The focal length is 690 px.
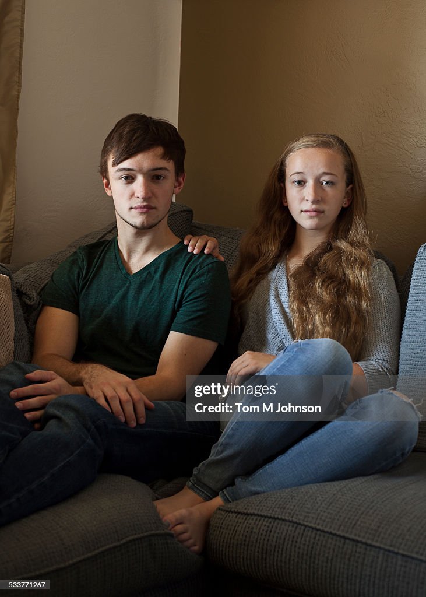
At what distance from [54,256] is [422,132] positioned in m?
1.25

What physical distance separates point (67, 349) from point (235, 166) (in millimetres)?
1183

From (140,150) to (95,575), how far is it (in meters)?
1.11

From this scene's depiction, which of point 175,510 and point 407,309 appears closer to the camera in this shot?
point 175,510

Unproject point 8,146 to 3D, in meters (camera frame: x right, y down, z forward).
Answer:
(-0.65, -0.48, 2.20)

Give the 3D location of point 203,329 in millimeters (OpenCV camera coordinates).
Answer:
(-24, 79, 1740)

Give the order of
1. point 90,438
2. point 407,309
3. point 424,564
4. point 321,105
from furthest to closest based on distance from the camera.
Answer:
point 321,105 → point 407,309 → point 90,438 → point 424,564

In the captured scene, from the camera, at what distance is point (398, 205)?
90.7 inches

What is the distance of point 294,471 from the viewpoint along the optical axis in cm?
139

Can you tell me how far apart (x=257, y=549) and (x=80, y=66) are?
187 cm

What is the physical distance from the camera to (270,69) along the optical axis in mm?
2574

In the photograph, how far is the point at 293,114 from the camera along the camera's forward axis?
2520mm

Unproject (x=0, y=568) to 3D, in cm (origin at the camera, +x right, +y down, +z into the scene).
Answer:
(-32, 40, 103)

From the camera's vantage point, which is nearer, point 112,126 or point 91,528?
point 91,528

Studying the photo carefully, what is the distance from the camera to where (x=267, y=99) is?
259 cm

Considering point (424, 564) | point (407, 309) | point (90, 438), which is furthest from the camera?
point (407, 309)

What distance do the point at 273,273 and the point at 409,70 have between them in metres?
0.86

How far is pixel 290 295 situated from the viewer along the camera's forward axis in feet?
6.15

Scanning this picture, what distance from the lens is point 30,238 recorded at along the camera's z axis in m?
2.38

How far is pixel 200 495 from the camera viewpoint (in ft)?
4.72

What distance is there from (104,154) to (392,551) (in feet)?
4.25

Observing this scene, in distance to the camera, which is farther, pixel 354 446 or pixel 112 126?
pixel 112 126

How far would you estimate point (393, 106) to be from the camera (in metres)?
2.29
